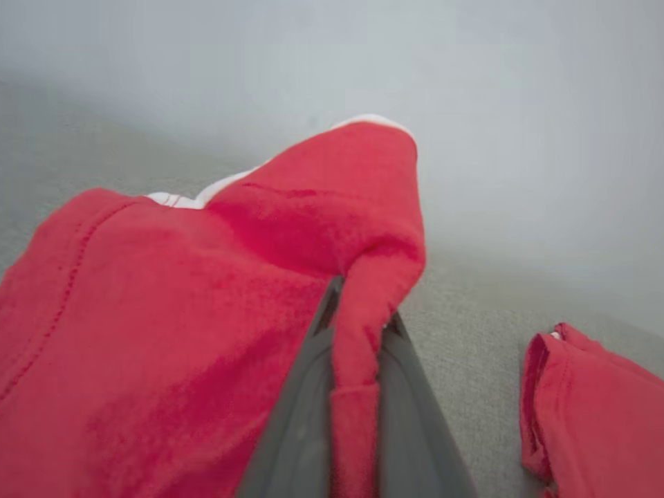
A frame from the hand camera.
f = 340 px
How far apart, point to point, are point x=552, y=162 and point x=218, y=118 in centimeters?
37.5 centimeters.
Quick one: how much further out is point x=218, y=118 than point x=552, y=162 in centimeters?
12.4 centimeters.
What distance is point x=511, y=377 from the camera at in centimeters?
19.1 centimeters.
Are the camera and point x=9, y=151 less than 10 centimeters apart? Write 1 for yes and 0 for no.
0
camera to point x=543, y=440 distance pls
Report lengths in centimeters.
14.8 centimeters.
